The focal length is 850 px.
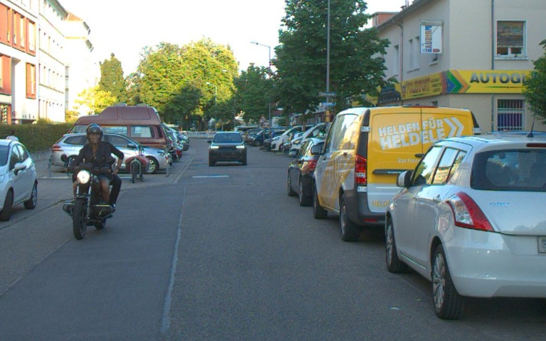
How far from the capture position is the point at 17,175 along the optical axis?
54.0ft

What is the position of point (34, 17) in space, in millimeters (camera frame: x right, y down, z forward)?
(-20466, -12484, 71670)

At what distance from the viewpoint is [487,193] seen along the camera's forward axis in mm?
6840

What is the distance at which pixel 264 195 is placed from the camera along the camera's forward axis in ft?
67.2

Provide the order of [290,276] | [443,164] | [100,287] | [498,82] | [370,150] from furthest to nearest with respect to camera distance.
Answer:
[498,82], [370,150], [290,276], [100,287], [443,164]

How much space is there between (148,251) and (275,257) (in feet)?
5.64

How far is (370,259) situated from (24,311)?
4415 millimetres

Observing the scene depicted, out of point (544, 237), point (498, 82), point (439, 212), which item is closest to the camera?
point (544, 237)

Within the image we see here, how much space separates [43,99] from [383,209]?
229 ft

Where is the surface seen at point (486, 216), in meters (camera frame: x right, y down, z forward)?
(1.74, 0.36, 6.97)

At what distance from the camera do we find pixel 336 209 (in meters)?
13.9

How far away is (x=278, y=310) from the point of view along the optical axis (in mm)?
7401

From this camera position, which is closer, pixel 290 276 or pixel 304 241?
pixel 290 276

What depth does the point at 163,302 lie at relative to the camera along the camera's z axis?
301 inches

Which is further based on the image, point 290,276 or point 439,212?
point 290,276

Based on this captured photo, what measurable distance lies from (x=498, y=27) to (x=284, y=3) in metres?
10.6

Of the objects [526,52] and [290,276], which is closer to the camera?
[290,276]

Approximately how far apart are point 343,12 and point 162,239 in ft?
100.0

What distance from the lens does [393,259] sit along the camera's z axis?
966 centimetres

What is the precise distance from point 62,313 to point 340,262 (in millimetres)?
3943

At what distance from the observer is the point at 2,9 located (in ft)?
200

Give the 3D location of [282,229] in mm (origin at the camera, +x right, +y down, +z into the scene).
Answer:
(157, 888, 13419)

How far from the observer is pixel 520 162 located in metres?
6.88
